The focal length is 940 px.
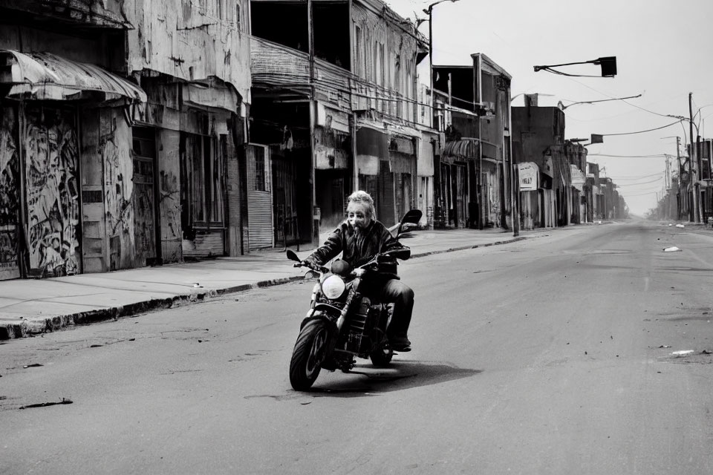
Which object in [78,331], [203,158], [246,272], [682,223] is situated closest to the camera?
[78,331]

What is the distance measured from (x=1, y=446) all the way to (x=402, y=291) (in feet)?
11.4

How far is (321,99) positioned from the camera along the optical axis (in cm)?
3166

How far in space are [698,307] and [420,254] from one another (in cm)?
1635

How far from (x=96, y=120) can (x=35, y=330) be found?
343 inches

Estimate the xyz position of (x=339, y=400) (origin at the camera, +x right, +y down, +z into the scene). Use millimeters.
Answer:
(-117, 1142, 6574)

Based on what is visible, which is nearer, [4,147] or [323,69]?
[4,147]

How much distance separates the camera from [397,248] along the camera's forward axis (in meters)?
7.62

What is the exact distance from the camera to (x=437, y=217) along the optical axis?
48.7m

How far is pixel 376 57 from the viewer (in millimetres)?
38719

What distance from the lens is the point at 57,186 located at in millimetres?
17953

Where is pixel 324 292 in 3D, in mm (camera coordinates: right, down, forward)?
(-233, 404, 6938)

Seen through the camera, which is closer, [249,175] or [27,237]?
[27,237]

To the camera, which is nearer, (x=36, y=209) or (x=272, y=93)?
(x=36, y=209)

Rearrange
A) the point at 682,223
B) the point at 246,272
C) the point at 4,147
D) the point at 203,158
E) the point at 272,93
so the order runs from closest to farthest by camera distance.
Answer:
the point at 4,147, the point at 246,272, the point at 203,158, the point at 272,93, the point at 682,223

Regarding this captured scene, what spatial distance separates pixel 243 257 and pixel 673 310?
15.1 meters

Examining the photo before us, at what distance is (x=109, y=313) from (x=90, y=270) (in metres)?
6.52

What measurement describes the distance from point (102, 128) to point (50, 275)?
3.34m

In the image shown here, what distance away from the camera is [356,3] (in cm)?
3562

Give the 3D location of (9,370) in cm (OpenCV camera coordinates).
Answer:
(-304, 117, 820)

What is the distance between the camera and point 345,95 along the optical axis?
114 ft

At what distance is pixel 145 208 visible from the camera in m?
21.5

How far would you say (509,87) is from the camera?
6600 centimetres
